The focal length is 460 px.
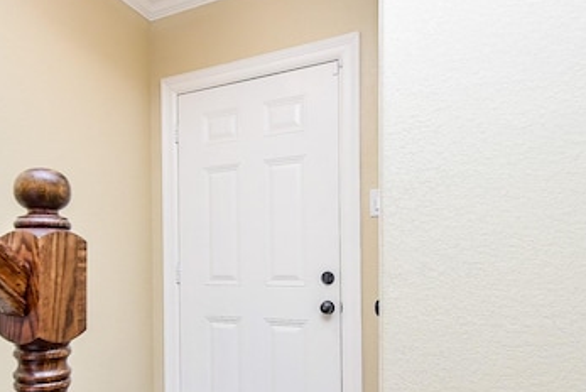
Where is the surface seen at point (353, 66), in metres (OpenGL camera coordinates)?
(0.26, 0.58, -2.27)

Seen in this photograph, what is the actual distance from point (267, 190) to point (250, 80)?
57 centimetres

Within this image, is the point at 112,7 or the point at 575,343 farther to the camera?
the point at 112,7

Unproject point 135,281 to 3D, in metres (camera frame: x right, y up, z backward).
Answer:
(-0.85, -0.46, -2.37)

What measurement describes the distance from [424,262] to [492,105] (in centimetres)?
44

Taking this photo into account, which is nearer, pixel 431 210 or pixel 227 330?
pixel 431 210

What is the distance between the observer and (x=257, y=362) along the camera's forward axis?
2.24m

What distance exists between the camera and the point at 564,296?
119 centimetres

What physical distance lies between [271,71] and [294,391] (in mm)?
1584

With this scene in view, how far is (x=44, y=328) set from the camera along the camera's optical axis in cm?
54

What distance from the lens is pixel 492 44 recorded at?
1.33 metres

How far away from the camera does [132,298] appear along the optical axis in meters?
2.33

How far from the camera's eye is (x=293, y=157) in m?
2.31

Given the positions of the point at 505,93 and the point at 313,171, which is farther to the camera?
the point at 313,171

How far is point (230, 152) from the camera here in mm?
2414

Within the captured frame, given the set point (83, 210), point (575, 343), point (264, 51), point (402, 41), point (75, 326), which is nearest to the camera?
point (75, 326)

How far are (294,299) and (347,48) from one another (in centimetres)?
120

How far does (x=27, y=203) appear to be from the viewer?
581 millimetres

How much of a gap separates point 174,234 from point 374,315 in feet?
3.74

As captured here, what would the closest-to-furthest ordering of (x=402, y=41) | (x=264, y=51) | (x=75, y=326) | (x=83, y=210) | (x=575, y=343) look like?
(x=75, y=326) < (x=575, y=343) < (x=402, y=41) < (x=83, y=210) < (x=264, y=51)

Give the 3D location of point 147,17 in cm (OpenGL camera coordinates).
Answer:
(-83, 99, -267)

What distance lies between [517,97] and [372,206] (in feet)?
3.05

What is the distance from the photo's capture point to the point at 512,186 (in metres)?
1.26
